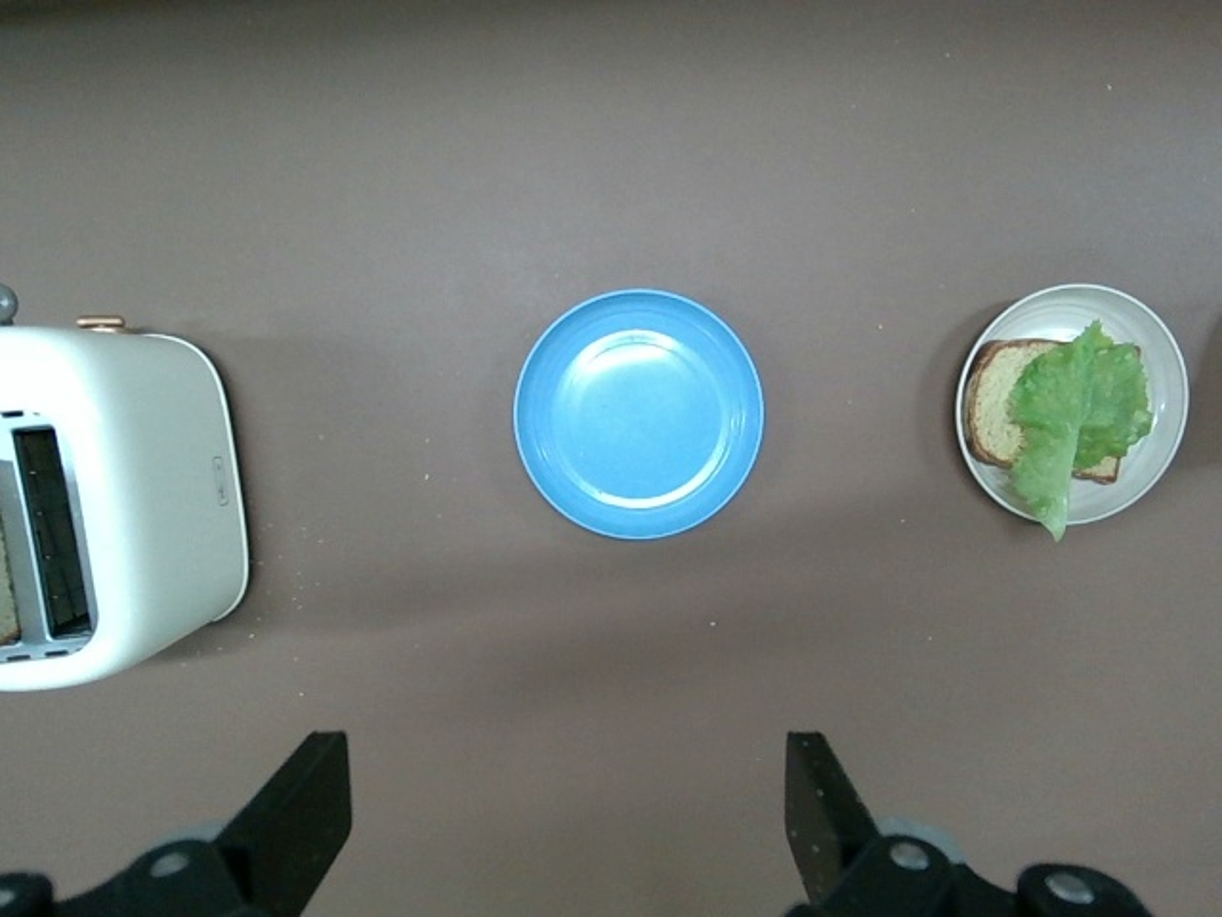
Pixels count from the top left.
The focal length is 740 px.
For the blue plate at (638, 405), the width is 19.7 centimetres.
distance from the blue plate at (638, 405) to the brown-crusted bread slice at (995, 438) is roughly 29.5 centimetres
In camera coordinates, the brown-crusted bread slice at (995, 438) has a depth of 60.6 centimetres.
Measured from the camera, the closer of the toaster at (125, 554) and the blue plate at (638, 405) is the toaster.
